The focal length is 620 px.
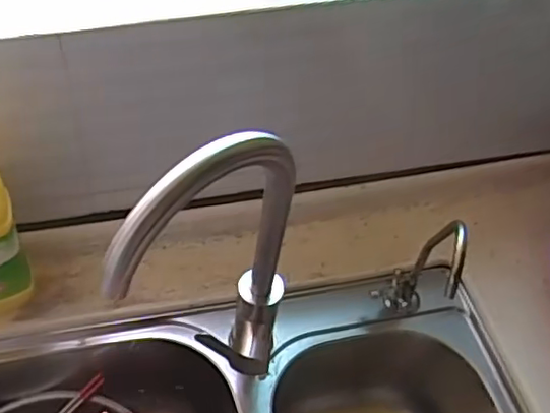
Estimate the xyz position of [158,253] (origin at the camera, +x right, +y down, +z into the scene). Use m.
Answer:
(-0.148, 0.060, 0.763)

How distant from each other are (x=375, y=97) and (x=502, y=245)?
284 mm

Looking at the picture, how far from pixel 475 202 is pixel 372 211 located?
0.129m

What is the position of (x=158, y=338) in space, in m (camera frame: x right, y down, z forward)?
(-0.141, 0.157, 0.717)

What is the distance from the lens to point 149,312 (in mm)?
707

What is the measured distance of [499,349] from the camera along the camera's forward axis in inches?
29.10

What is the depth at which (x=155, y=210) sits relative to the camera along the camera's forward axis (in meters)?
0.398

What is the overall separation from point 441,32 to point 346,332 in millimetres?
413

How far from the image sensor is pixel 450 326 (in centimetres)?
76.6

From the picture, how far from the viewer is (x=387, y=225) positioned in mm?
815

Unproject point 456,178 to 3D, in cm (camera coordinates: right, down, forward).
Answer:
(22.4, -3.0, 83.7)

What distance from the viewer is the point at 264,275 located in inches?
23.79

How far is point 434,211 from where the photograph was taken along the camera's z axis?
0.837 metres

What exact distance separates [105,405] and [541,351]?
51.0 centimetres

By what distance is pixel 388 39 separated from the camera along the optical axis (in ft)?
2.934

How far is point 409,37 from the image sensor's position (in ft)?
2.923
